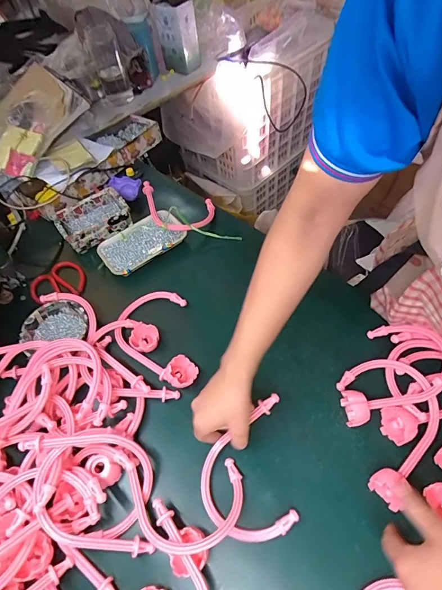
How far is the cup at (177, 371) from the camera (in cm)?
57.1
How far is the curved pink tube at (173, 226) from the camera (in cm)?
78.4
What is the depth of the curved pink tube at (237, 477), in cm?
48.2
